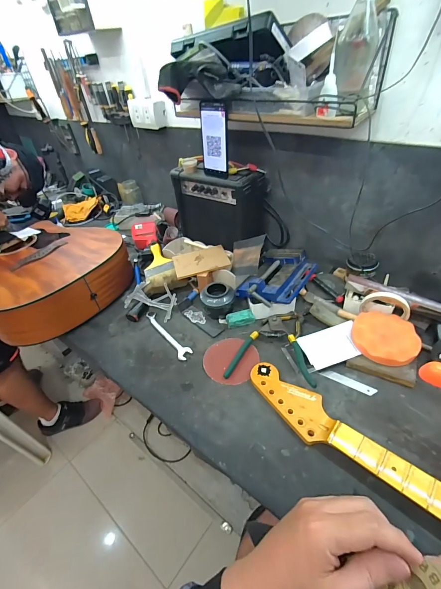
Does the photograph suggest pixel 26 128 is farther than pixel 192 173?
Yes

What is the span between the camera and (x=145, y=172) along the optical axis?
1.122 m

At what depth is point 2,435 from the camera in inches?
42.43

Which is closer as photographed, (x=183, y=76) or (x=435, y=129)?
(x=435, y=129)

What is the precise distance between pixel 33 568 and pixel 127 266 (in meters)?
1.104

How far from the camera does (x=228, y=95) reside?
604 mm

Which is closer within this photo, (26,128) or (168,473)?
(168,473)

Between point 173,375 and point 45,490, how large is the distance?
102.8 centimetres

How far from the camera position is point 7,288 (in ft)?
2.245

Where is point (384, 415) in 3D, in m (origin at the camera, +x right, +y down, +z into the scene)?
(0.286, 0.211, 0.509)

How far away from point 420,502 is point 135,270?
0.808 meters

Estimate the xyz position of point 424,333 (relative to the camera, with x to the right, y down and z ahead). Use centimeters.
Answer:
(43.8, 8.4, 62.7)

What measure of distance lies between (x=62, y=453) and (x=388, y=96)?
161.2 cm

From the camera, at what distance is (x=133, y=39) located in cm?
83.6

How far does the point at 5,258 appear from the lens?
81.3 centimetres

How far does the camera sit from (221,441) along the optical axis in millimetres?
493

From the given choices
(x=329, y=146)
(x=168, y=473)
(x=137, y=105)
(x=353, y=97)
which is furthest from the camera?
(x=168, y=473)

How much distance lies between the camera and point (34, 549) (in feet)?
3.417

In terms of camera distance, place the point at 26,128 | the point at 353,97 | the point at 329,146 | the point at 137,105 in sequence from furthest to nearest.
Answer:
1. the point at 26,128
2. the point at 137,105
3. the point at 329,146
4. the point at 353,97

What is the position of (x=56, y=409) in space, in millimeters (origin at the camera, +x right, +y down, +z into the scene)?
(-717, 503, 1280)

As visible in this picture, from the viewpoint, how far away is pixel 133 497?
114.4 cm

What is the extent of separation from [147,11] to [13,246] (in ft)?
2.540

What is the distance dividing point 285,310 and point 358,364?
195mm
